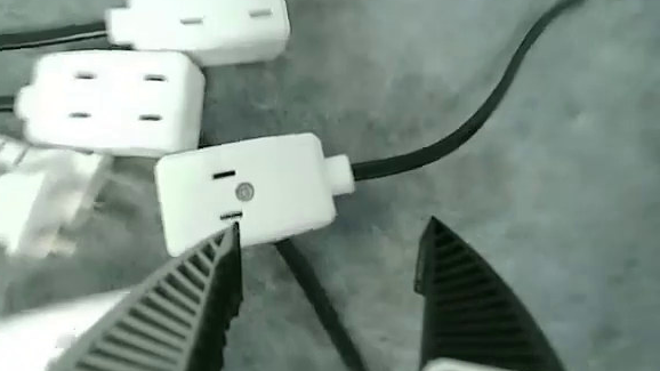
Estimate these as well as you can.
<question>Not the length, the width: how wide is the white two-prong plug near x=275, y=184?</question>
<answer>~2.9 cm</answer>
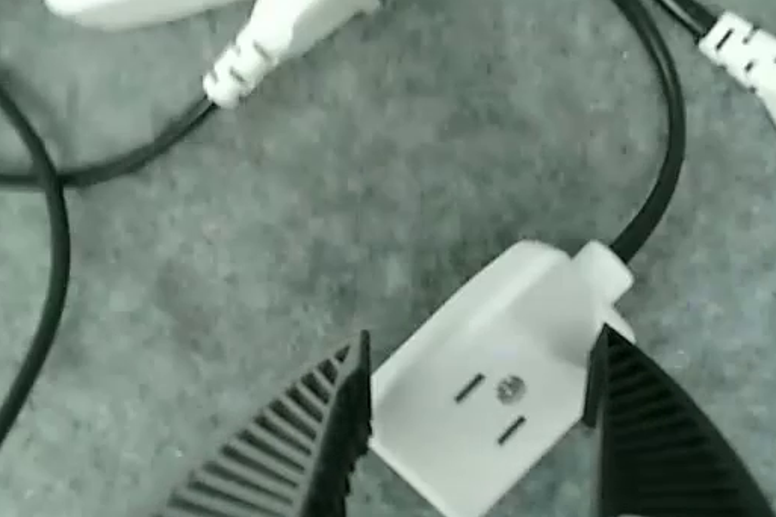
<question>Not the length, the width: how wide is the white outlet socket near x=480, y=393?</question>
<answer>~3.3 cm</answer>
